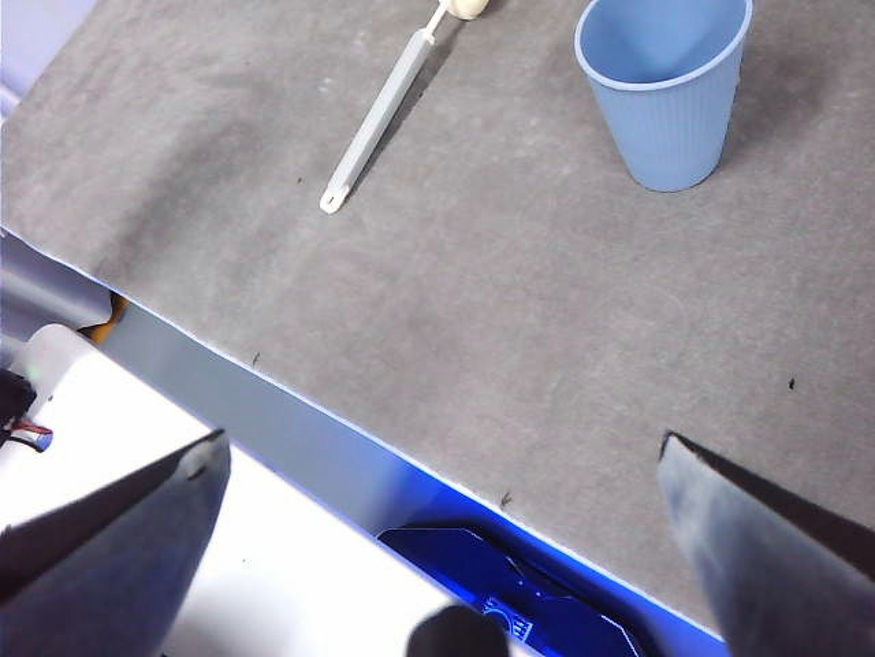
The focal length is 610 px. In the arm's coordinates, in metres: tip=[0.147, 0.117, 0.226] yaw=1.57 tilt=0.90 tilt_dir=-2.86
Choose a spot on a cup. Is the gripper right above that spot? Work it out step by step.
Cup: at (661, 60)
Where the gripper would land: (587, 566)
Offset right in the image ≈ 0.078 m
Offset up in the image ≈ 0.261 m
Image right, in the arm's axes = (cos(yaw), sin(yaw)) = (cos(1.57), sin(1.57)) = (0.001, 1.000)
Image up, in the arm's axes = (-sin(yaw), cos(yaw)) = (-1.000, 0.001)
Move = offset right × image right + offset up × image up = 0.078 × (0.001, 1.000) + 0.261 × (-1.000, 0.001) = (-0.261, 0.078) m
Goal = tip + move = (0.147, 0.117) + (-0.261, 0.078) = (-0.114, 0.195) m
Distance to move = √((-0.261)² + 0.078²) = 0.272 m
Lined up (within 0.02 m)? 0.272 ≥ 0.02, so no
